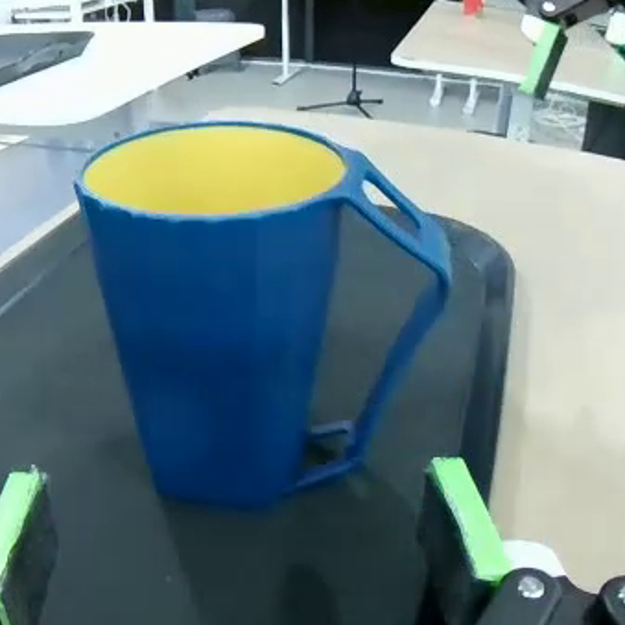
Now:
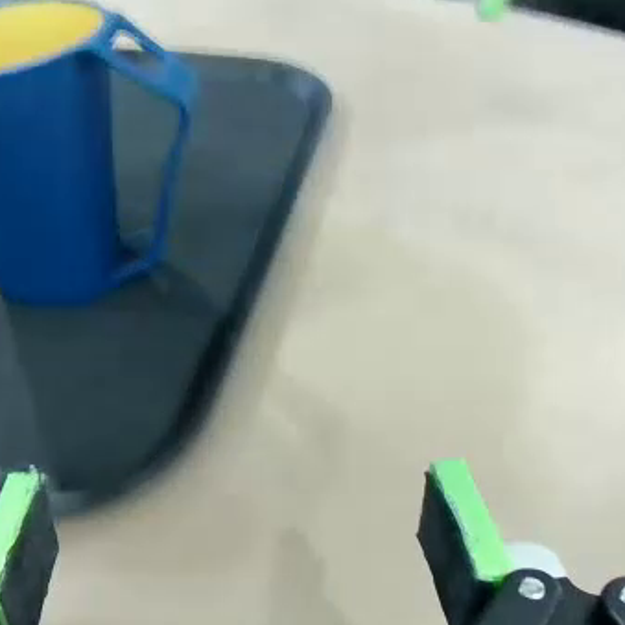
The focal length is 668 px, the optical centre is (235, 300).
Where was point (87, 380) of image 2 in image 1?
[278, 618]
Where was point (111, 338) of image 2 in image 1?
[304, 562]
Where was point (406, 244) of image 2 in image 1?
[619, 443]
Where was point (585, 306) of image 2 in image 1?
out of view
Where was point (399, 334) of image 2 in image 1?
out of view
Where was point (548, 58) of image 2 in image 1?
out of view
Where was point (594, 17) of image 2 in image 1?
out of view
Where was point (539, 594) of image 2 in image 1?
on the gripper
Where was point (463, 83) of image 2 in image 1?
out of view
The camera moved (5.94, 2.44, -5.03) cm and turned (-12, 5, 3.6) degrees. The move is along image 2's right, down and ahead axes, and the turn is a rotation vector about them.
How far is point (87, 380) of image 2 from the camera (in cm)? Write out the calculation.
Match in image 1: (278, 618)
Lens distortion: too large to triangulate
Depth ≈ 25.8 cm
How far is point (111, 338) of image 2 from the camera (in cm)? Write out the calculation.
Match in image 1: (304, 562)
Lens distortion: too large to triangulate
Depth ≈ 27.3 cm
